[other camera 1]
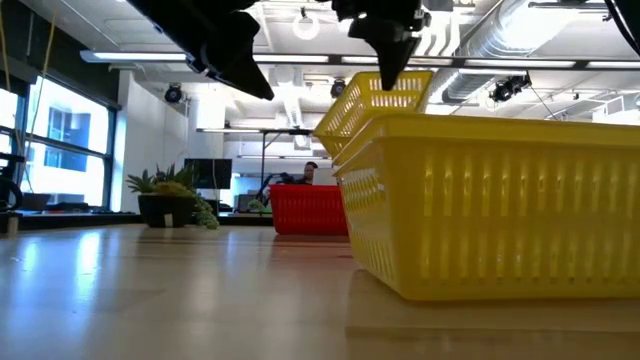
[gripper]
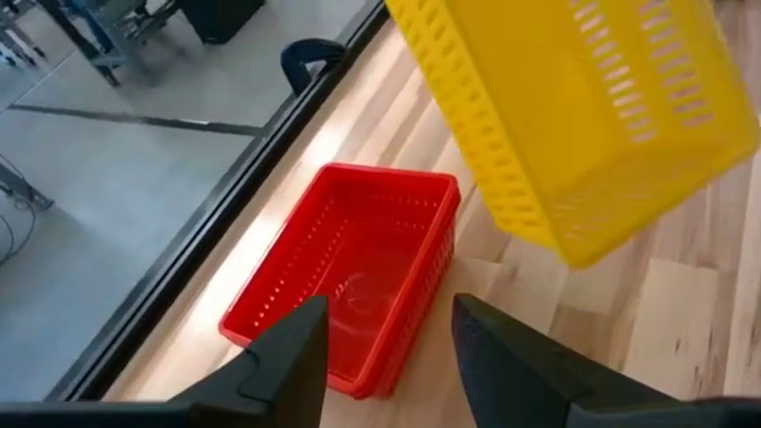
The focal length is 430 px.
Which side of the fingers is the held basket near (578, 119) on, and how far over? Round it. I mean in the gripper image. right: 0.12 meters
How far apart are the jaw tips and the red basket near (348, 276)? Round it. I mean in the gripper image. ~0.23 meters
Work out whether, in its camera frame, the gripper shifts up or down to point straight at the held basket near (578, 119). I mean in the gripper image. up
